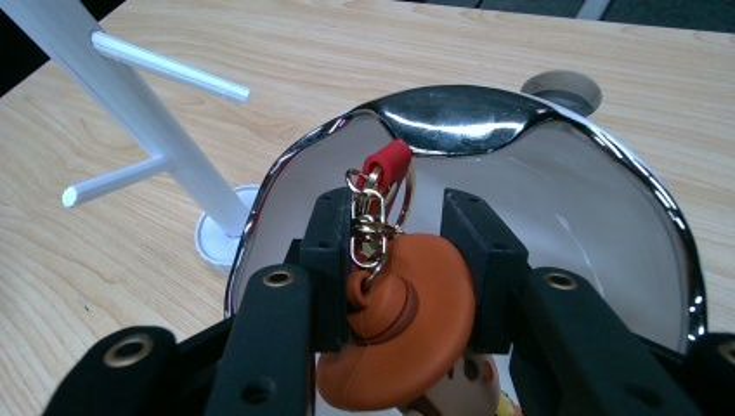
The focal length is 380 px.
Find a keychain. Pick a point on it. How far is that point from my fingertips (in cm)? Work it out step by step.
Where the fingertips would meet: at (396, 236), depth ≈ 11.2 cm
Keychain: at (409, 295), depth ≈ 7.8 cm
Ahead = object depth - fingertip depth = 7.8 - 11.2 = -3.4 cm
Right of the fingertips ≈ 0.0 cm
Down from the fingertips ≈ 1.0 cm
Total distance = √(ahead² + right² + down²) = √((-3.4)² + 0.0² + 1.0²) = 3.5 cm
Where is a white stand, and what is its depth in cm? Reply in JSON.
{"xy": [58, 21], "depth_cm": 12.0}
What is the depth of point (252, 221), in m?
0.129
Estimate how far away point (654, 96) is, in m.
0.234
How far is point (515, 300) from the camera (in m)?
0.073
